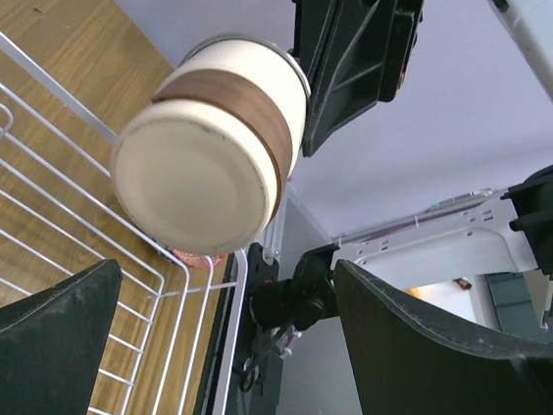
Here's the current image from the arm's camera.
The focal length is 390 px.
which way to nudge the arm for the dish rack seen at (18, 220), left or right Left
How far to go forward till I'm level with the dish rack seen at (18, 220) in centimeters? Round it. 13 centimeters
